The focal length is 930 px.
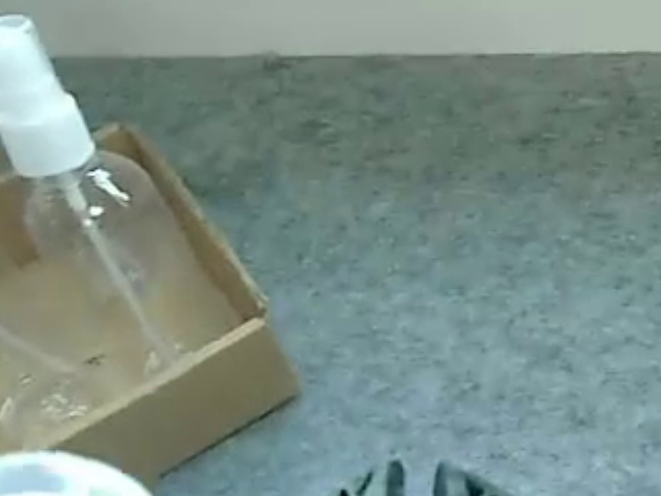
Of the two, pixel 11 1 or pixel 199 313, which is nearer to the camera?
pixel 199 313

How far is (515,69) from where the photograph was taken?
44.8 centimetres

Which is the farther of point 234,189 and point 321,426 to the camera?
point 234,189

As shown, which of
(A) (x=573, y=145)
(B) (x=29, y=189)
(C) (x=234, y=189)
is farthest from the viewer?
(C) (x=234, y=189)

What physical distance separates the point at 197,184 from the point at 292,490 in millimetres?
180

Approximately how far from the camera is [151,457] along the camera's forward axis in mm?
318

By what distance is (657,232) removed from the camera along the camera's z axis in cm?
34.9

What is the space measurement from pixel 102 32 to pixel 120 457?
300mm

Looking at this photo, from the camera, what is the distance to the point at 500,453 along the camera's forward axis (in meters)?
0.297

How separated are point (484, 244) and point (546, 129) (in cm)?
7.4

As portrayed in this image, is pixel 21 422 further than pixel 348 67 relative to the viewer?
No

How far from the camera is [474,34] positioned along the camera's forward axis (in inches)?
18.16

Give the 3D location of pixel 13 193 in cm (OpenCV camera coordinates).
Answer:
(-13.0, -2.2, 41.7)

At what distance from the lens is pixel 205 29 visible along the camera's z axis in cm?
51.6

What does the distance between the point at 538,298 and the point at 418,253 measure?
5.6cm

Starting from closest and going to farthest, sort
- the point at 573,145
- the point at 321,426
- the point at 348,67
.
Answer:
the point at 321,426, the point at 573,145, the point at 348,67

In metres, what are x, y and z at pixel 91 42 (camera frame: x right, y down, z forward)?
(-0.129, -0.112, 0.551)

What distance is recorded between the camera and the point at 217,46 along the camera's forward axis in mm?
522

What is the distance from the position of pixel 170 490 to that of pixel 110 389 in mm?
57

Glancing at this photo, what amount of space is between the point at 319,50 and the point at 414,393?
23.6 cm

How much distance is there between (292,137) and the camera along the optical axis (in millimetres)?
454

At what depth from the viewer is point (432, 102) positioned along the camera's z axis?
0.445 metres

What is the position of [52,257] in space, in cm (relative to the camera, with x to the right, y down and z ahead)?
(-8.6, 0.3, 31.0)
